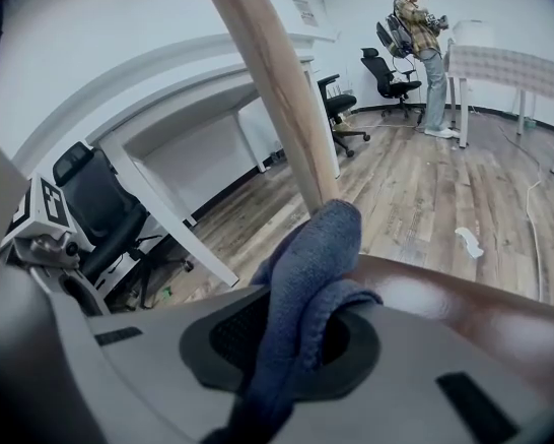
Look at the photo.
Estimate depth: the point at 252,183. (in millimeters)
1516
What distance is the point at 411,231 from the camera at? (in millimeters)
490
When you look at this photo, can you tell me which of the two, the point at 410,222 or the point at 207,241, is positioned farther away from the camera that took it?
point at 207,241
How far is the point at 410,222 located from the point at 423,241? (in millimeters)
109
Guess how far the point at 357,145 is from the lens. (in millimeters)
1228
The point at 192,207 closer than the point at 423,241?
Nope
